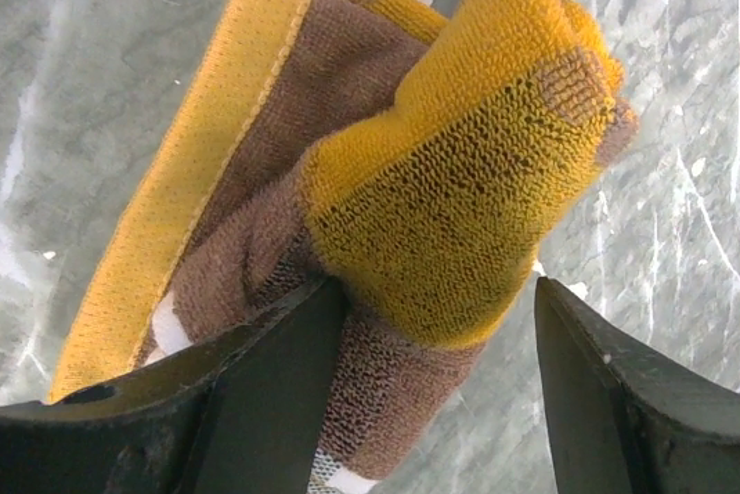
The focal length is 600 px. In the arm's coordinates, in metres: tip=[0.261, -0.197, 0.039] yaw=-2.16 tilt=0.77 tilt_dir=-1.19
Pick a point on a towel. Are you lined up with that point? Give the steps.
Towel: at (392, 137)
Spot straight below the gripper: (433, 286)
Offset right in the image ≈ -0.016 m
Offset up in the image ≈ 0.040 m
Image right, in the arm's axes = (cos(yaw), sin(yaw)) = (cos(-2.16), sin(-2.16)) = (-0.556, -0.831)
Image up, in the arm's axes = (-sin(yaw), cos(yaw)) = (0.831, -0.556)
Move = offset right · image right + offset up · image up = -0.016 · (-0.556, -0.831) + 0.040 · (0.831, -0.556) = (0.042, -0.009) m
Target = tip + move = (0.261, -0.197) + (0.042, -0.009) = (0.303, -0.206) m
Distance to move = √(0.042² + (-0.009)²) = 0.043 m
Lined up (within 0.02 m)? 0.043 ≥ 0.02, so no
